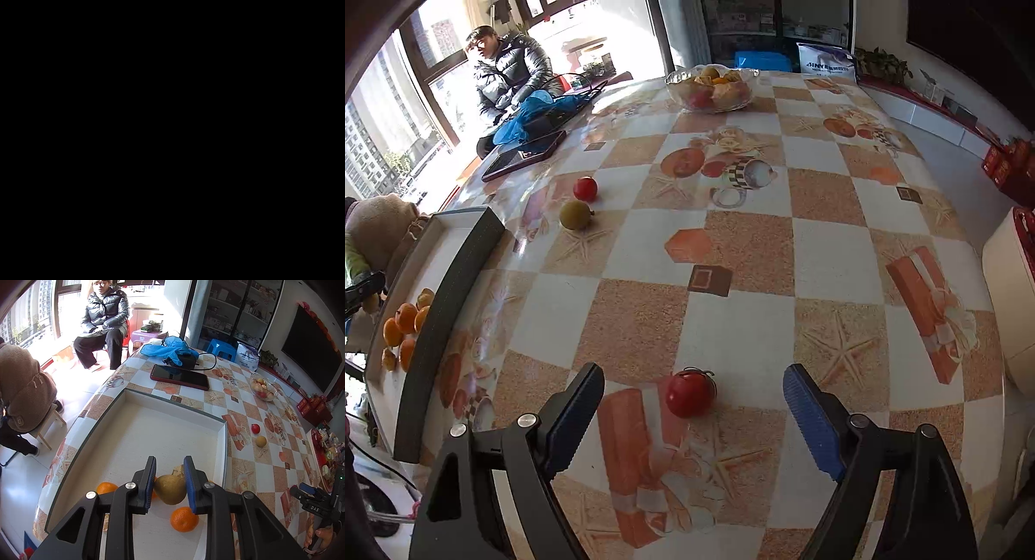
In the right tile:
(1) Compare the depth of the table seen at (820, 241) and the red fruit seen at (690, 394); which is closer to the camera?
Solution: The red fruit
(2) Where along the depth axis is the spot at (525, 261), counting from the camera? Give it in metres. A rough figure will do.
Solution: Approx. 0.20 metres
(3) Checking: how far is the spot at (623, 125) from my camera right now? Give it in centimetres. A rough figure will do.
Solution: Approx. 29 centimetres
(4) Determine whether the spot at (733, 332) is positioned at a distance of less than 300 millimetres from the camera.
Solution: Yep
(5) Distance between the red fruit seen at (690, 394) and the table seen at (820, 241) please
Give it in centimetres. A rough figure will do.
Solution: Approx. 13 centimetres
